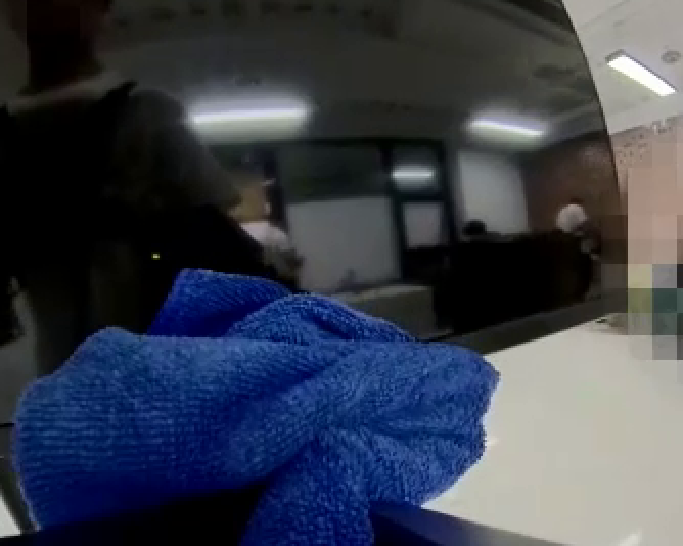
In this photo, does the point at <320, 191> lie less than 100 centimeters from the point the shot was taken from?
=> No.
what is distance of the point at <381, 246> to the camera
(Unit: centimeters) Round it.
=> 392
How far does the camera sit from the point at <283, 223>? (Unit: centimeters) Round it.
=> 352
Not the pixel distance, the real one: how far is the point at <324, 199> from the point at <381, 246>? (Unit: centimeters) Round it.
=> 91
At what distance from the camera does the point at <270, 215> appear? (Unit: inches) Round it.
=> 137
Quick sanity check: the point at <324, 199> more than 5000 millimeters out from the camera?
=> No.
